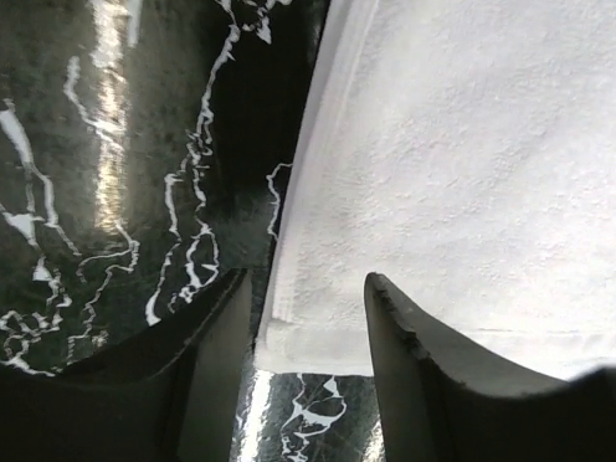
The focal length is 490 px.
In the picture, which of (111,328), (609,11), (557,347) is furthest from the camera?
(557,347)

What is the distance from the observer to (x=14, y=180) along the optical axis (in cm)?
15.3

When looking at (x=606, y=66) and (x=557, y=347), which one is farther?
(x=557, y=347)

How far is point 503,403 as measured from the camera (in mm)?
44

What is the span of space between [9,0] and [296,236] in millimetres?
111

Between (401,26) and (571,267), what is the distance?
0.413 ft

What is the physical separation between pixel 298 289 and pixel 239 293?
0.063m

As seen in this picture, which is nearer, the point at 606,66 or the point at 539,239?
the point at 606,66

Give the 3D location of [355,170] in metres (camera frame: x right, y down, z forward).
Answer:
(0.017, -0.021, 0.167)

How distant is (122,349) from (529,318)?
0.183 meters

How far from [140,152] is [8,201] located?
47 millimetres

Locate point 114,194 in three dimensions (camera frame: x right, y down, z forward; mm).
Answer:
(-64, -12, 160)

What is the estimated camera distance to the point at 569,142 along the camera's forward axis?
0.172 metres

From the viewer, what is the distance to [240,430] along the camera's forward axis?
8.79 inches

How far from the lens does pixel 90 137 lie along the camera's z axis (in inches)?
5.90

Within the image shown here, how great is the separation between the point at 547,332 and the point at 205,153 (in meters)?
0.170

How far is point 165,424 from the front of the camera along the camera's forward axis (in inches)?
2.71

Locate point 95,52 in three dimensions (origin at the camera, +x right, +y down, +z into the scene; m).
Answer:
(-0.061, -0.051, 0.138)

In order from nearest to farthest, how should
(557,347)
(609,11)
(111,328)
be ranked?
(609,11) < (111,328) < (557,347)

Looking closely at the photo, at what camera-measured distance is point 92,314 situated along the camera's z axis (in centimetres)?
18.2

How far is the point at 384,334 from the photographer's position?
115mm

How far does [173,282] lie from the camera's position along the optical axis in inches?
7.08

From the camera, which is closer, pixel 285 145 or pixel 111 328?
pixel 285 145
